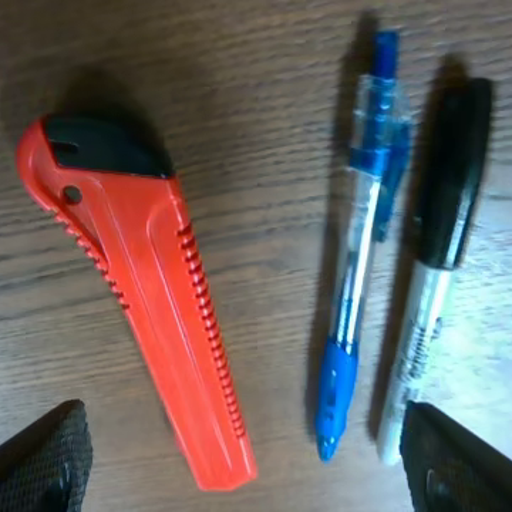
To slip past the orange cutter without contact, should the gripper travel along the left or right part of the frame?
=> right
Turning the camera which way, left or right, would succeed in moving the orange cutter toward the centre of the frame?
=> left
